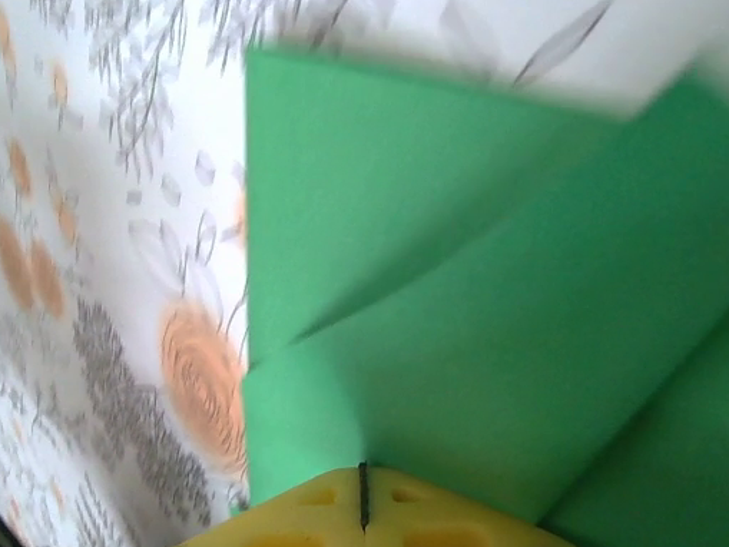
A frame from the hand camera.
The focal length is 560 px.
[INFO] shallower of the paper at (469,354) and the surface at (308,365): paper at (469,354)
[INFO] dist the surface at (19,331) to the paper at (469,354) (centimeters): 24.6
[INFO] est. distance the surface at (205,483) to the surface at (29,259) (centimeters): 12.2
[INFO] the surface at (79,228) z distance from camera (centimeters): 16.2
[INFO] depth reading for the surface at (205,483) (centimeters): 14.4
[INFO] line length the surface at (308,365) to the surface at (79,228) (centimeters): 10.0
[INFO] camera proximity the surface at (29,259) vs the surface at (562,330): surface at (562,330)
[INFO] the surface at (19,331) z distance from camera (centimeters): 25.0
